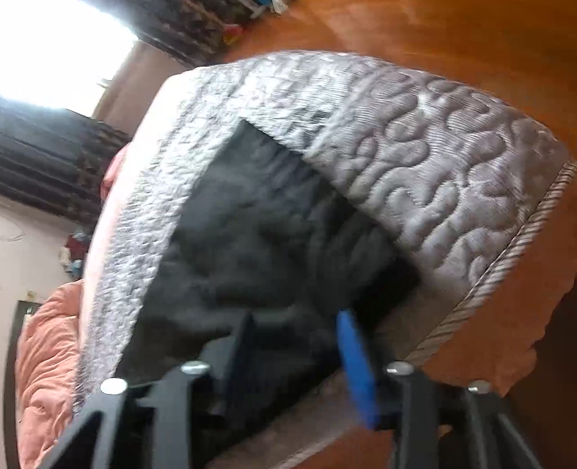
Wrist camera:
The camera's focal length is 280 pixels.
From the viewpoint of this photo, point column 65, row 321 is 110.8 cm away.
Between point column 249, row 244 and point column 79, row 249, the greater distance from the camera belongs to point column 79, row 249.
Point column 152, row 196 has a depth from the camera of 46.9 cm.
Out of point column 211, row 383 and point column 515, row 191, closest to the camera is point column 211, row 383.
